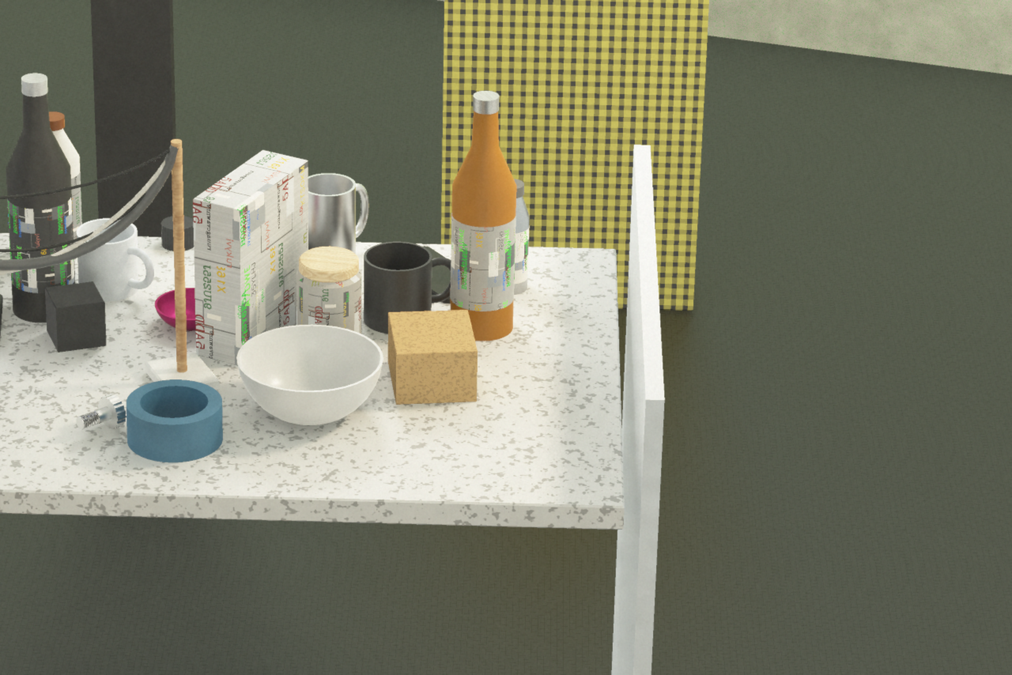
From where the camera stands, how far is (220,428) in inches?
149.69

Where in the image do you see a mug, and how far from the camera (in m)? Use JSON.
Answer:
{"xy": [335, 211], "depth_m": 4.160}

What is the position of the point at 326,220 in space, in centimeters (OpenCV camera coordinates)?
(-22.0, -14.3, 416.4)

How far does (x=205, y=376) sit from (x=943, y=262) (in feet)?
7.853

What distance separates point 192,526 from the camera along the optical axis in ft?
16.899

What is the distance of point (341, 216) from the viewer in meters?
4.167

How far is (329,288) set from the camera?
3960 millimetres

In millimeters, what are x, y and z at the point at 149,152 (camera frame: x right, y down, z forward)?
(-570, -295, 5434)

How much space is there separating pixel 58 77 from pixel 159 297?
269.2cm

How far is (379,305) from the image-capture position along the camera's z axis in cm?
405.0

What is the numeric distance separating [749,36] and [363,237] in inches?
48.31

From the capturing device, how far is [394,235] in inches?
239.37

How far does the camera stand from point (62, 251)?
3800 mm

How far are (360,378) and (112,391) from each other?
0.286 m

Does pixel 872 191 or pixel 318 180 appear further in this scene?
pixel 872 191

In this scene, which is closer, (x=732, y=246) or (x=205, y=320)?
(x=205, y=320)

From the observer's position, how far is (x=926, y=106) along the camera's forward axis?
6655 millimetres
